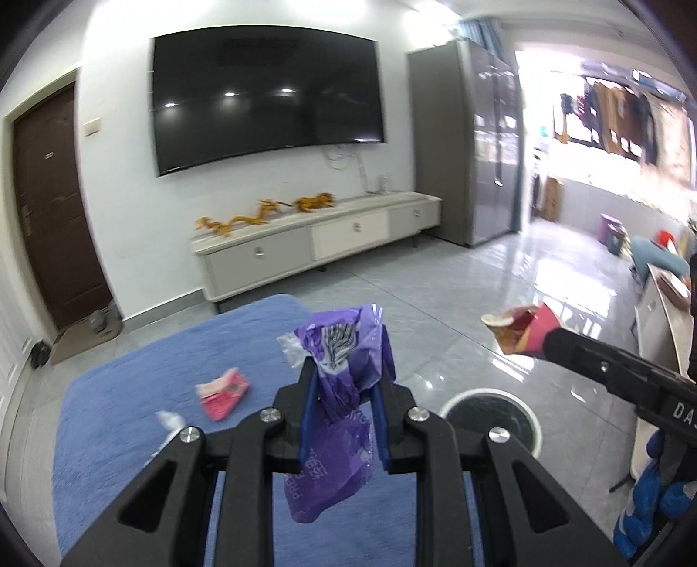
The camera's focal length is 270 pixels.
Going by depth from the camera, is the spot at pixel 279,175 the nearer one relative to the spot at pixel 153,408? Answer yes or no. No.
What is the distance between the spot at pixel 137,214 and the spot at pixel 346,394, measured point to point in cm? 158.6 centimetres.
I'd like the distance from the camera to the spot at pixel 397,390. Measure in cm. 9.5 centimetres.
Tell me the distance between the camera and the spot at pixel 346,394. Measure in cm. 10.5 centimetres.
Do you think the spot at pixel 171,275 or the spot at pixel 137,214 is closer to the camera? The spot at pixel 137,214.
